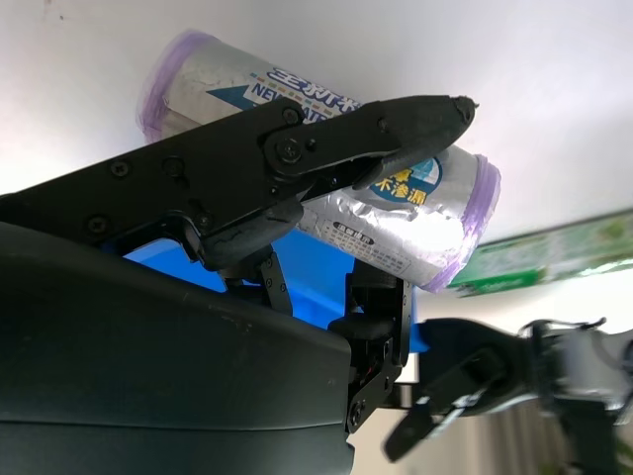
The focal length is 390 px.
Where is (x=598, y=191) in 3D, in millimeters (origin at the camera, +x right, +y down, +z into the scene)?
(180, -31, 252)

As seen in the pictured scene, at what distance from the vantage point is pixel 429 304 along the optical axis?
1.451 ft

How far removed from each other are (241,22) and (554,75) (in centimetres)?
14.6

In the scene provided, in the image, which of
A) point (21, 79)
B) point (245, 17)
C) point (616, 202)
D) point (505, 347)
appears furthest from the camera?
point (505, 347)

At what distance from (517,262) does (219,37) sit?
254 mm

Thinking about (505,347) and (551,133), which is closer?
(551,133)

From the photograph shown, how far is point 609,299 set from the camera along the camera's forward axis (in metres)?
0.380

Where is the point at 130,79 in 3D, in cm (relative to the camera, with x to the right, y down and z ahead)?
(-10.1, -8.2, 19.9)

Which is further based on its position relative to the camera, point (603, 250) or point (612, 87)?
point (603, 250)

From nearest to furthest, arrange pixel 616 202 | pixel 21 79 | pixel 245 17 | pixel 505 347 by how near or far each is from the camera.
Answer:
pixel 245 17 → pixel 21 79 → pixel 616 202 → pixel 505 347

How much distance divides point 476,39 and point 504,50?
0.60 inches

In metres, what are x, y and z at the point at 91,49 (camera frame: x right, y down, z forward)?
(-0.113, -0.091, 0.186)

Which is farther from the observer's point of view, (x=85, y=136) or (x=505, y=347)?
(x=505, y=347)

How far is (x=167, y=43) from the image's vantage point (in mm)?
179

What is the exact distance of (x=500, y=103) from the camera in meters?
0.198

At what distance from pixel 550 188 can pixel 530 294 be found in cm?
16.8

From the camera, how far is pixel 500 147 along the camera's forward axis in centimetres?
22.5

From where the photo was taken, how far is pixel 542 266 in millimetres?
284

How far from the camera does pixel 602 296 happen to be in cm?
37.4

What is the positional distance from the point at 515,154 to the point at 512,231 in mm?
89

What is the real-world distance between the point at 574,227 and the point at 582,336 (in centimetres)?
11.4

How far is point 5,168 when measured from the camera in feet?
0.912

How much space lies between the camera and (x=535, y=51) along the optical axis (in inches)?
6.76
